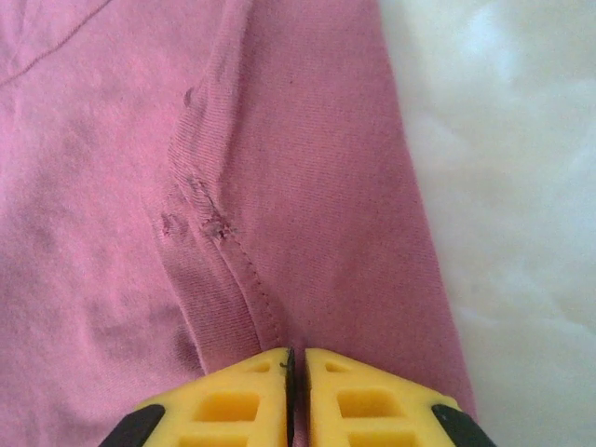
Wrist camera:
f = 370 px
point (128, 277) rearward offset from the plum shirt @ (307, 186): 23 mm
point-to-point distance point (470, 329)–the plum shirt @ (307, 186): 49 mm
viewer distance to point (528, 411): 77 mm
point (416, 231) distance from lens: 83 mm
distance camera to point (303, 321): 90 mm
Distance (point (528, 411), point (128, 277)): 109 mm
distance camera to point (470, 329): 80 mm
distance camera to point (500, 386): 79 mm
